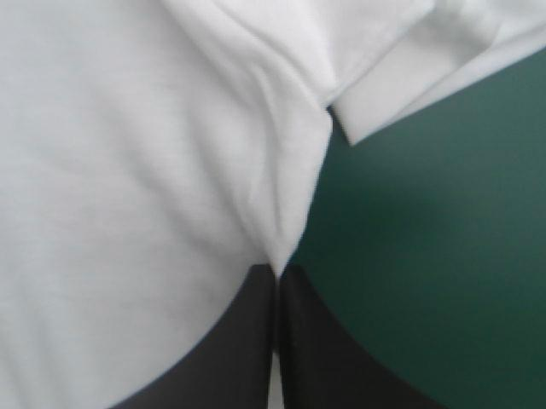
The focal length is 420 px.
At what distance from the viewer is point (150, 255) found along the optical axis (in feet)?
0.484

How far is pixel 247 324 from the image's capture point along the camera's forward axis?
0.281ft

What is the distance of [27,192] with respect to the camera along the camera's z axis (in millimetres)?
146

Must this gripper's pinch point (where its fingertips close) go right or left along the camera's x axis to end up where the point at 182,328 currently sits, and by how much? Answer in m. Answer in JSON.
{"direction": "left", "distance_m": 0.034}

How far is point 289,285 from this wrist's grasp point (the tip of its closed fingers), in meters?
0.021

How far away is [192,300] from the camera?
0.150 meters

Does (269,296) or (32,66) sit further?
(32,66)

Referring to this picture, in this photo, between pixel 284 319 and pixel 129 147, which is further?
pixel 129 147

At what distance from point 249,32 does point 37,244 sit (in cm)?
10.4

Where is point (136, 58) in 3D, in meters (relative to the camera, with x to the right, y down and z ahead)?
(-0.042, -0.040, 0.132)

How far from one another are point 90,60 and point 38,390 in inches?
5.14

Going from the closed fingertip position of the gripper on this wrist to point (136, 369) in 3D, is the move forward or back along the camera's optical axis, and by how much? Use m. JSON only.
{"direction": "forward", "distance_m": 0.037}

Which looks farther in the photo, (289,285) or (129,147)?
(129,147)

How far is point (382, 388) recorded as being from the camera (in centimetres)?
6.5

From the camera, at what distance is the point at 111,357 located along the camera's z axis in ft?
0.521

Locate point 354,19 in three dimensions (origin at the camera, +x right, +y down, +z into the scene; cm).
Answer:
(2.3, -4.6, 11.8)

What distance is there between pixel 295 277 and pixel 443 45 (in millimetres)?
76

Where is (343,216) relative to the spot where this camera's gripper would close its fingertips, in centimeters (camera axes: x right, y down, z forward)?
(2.3, -2.1, 2.1)

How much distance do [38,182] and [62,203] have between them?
1.0cm

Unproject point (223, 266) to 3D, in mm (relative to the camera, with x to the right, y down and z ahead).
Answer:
(-17, 28, 145)

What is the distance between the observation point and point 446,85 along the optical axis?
127 mm

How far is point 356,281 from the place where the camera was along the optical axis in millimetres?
149

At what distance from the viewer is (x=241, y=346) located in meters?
0.078

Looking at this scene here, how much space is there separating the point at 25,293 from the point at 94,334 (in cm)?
2.9

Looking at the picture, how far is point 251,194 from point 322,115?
33 mm
